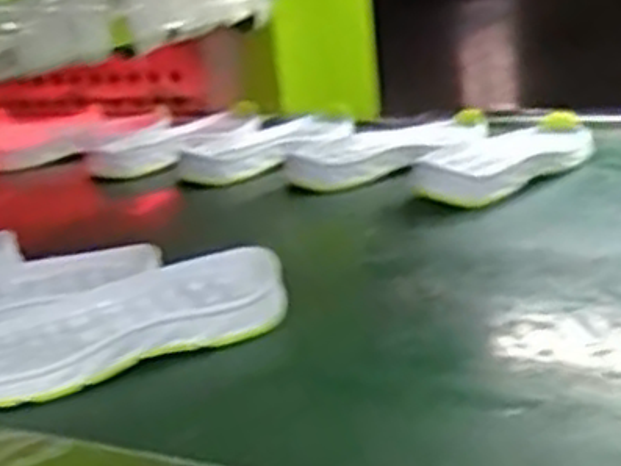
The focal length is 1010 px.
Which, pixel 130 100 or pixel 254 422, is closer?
pixel 254 422

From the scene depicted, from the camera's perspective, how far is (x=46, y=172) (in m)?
1.02

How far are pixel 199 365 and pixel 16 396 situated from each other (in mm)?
94

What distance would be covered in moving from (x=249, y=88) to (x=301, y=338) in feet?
2.19

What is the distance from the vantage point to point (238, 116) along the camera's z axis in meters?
1.10

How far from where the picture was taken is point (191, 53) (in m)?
1.28

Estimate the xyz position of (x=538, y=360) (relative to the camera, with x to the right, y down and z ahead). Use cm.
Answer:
(10.7, 6.0, 48.2)

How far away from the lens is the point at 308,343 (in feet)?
1.77

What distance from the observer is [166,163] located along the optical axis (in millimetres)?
957

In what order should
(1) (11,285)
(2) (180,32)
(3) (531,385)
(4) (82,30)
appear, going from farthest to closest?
(2) (180,32) → (4) (82,30) → (1) (11,285) → (3) (531,385)

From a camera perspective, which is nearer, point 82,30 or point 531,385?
point 531,385

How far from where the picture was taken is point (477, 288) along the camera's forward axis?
59.1 cm

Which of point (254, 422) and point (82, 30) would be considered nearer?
point (254, 422)

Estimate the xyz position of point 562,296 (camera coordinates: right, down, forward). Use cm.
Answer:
(13.5, 3.4, 55.5)

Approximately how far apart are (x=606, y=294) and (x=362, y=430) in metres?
0.18

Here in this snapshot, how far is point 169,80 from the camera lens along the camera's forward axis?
1.24 meters

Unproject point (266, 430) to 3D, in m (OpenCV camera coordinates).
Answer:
(-0.020, 0.091, 0.465)

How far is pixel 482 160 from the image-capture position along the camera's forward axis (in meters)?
0.81

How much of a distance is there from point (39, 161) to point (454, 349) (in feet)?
2.15

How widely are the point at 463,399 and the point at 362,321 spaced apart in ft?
0.36

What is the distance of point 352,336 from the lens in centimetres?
53.7

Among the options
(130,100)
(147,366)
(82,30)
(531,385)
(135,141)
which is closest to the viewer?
(531,385)

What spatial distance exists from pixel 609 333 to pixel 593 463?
0.13 meters
